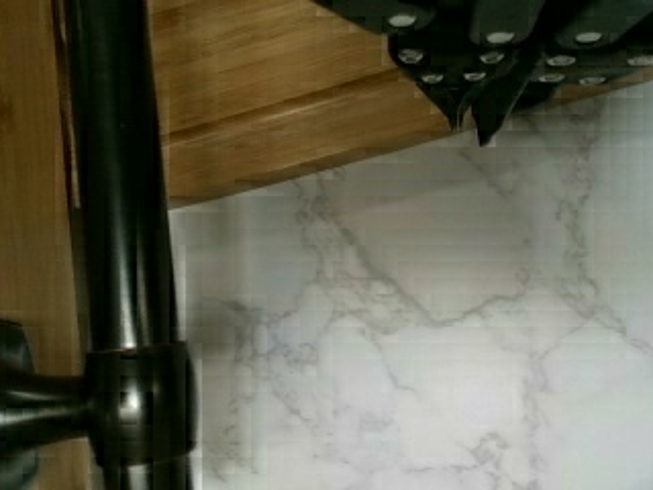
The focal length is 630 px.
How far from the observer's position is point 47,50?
233mm

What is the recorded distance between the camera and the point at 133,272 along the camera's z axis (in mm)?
161

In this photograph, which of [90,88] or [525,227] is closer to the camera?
[90,88]

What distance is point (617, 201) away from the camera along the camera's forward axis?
22.8cm

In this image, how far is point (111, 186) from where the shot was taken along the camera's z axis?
0.16 meters

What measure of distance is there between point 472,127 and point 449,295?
0.06 metres

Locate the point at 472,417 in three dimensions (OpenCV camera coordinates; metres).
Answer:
(0.054, 0.064, 0.233)

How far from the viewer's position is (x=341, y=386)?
0.796 feet

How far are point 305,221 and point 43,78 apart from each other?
0.11m

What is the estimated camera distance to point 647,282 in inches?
8.85

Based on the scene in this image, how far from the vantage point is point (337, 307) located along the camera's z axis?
24.5 cm

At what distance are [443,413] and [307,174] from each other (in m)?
0.11

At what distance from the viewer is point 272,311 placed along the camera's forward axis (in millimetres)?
249

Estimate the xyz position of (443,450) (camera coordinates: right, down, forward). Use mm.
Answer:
(44, 76, 234)

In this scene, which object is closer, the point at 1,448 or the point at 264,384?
the point at 1,448

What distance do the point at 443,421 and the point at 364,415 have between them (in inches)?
1.18

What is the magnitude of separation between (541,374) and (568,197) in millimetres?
66

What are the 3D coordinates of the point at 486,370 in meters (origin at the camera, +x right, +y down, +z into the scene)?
(0.060, 0.047, 0.233)

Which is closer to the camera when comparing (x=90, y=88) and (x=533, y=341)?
(x=90, y=88)

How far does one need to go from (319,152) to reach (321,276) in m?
0.05

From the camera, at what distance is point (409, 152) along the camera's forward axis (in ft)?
0.79
